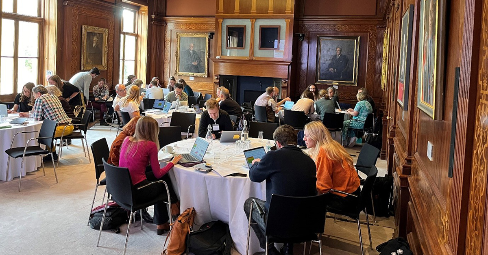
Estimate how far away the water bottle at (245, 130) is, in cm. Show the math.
Endpoints: (245, 120), (244, 141)
Actual size ≈ 25.9 cm
Apparent size = sqrt((245 - 244)^2 + (141 - 120)^2) = 21 px
Focal length ≈ 440 px
Depth = focal length * actual size / apparent size = 440 * 25.9 / 21 = 542.7 cm
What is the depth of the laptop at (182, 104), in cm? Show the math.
Endpoints: (170, 106), (188, 104)
Actual size ≈ 37.2 cm
Apparent size = sqrt((188 - 170)^2 + (106 - 104)^2) = 18 px
Depth = focal length * actual size / apparent size = 440 * 37.2 / 18 = 909.3 cm
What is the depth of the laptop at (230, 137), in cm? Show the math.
Endpoints: (220, 136), (240, 136)
Actual size ≈ 24.2 cm
Apparent size = 240 - 220 = 20 px
Depth = focal length * actual size / apparent size = 440 * 24.2 / 20 = 532.4 cm
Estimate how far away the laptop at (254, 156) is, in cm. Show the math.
Endpoints: (245, 159), (266, 152)
Actual size ≈ 20.3 cm
Apparent size = sqrt((266 - 245)^2 + (159 - 152)^2) = 22 px
Depth = focal length * actual size / apparent size = 440 * 20.3 / 22 = 406.0 cm
